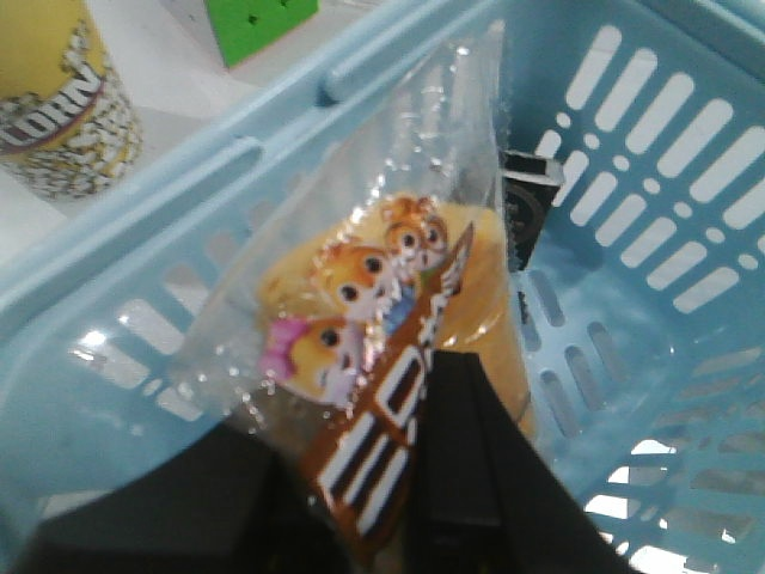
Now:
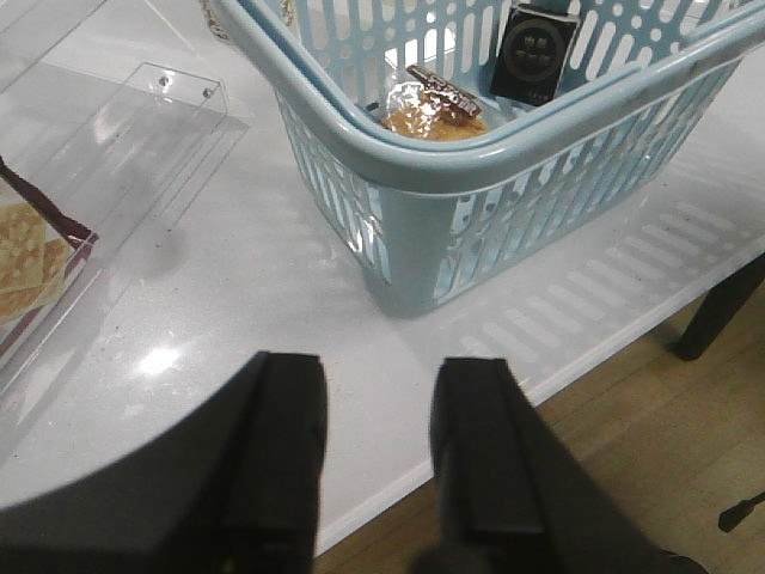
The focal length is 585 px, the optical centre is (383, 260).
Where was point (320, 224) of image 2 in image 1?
hidden
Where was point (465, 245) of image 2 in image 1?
out of view
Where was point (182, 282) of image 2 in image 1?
out of view
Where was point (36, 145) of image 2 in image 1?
out of view
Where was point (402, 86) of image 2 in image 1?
hidden
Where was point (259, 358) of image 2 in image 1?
on the gripper
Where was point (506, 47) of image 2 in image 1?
hidden
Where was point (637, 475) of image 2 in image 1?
hidden
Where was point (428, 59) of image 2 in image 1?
hidden
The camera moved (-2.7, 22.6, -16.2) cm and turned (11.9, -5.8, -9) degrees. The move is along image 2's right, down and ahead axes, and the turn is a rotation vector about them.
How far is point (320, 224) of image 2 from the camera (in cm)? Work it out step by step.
Same point in image 1: hidden, so can't triangulate
Depth by eye ~ 45.3 cm
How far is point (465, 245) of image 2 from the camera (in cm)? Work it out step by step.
Same point in image 1: out of view, so can't triangulate
Depth by eye ~ 34.6 cm
